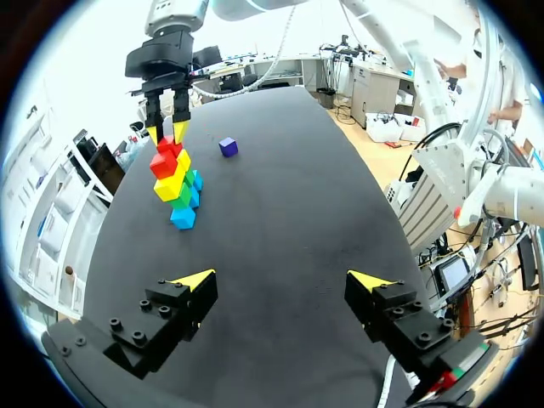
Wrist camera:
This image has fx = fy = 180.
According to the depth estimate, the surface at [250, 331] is 17.8 centimetres from the camera.
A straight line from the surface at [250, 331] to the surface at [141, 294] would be 19.8 centimetres long.
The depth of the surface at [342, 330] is 16.7 centimetres.
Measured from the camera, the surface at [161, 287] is 6.4 centimetres away.
